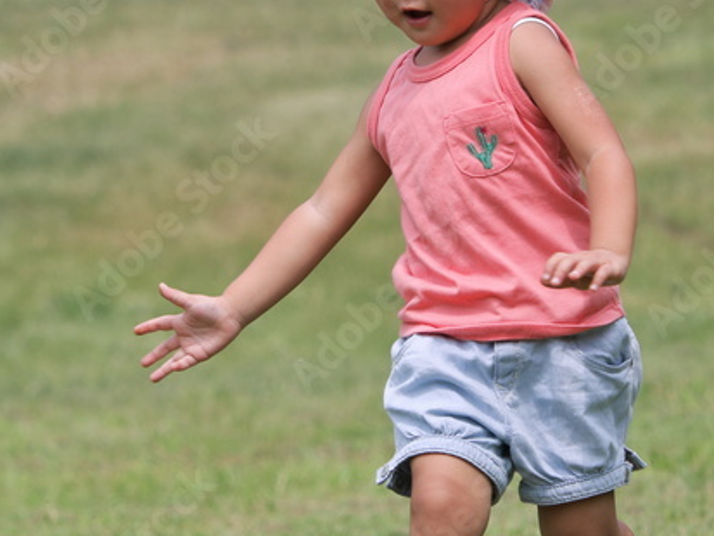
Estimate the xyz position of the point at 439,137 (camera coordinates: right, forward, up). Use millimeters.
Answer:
(178, 8487, 280)

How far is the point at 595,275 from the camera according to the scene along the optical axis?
7.69m

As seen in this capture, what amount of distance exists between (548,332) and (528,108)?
0.52m

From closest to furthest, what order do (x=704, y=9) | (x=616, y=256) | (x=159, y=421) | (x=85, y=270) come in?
(x=616, y=256) → (x=159, y=421) → (x=85, y=270) → (x=704, y=9)

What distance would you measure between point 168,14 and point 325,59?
2.92m

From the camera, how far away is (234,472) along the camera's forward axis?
16228 millimetres

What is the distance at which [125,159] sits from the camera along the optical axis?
26001mm

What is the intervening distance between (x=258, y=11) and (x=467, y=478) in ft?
75.9

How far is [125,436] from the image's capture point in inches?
706

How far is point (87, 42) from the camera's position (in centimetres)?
2991

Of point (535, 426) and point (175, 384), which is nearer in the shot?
point (535, 426)

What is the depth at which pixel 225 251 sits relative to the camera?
2340 centimetres

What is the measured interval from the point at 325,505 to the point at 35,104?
44.0 feet

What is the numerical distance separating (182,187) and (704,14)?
5.23 meters

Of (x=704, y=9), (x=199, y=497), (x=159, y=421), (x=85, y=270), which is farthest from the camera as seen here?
(x=704, y=9)

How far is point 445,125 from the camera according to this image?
8.48 meters

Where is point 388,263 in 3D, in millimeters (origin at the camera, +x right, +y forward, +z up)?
(182, 23160, 25)

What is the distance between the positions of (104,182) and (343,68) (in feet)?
10.3

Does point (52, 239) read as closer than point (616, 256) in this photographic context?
No

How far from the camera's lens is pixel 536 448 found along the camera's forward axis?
8.21 m

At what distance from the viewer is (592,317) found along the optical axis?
328 inches

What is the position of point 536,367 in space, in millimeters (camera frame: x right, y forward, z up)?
(375, 8264, -208)

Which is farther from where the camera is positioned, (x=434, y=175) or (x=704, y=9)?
(x=704, y=9)
